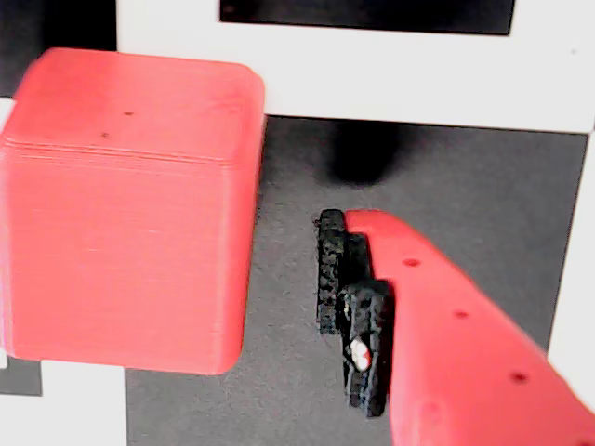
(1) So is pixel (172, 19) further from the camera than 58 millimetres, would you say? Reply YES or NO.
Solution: YES
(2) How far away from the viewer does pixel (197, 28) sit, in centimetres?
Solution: 9.4 centimetres from the camera.
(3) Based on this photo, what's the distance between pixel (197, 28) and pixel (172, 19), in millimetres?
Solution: Estimated: 4 millimetres.
